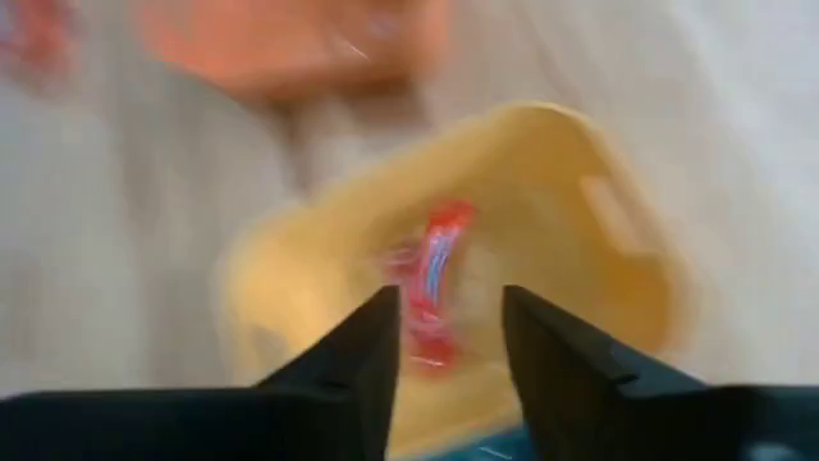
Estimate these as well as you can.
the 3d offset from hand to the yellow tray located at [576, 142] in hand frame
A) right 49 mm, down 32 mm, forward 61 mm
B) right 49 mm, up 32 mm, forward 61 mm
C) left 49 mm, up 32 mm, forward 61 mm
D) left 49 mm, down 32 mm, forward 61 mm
B) right 49 mm, up 32 mm, forward 61 mm

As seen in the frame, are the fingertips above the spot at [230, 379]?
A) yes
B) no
A) yes

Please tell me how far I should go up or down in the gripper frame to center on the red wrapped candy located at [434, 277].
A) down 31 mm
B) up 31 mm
A) down 31 mm

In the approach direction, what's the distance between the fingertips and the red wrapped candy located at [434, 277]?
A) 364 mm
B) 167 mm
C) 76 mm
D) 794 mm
C) 76 mm

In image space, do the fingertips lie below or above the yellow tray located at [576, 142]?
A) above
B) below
B) below

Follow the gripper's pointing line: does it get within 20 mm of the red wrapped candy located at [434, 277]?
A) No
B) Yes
A) No

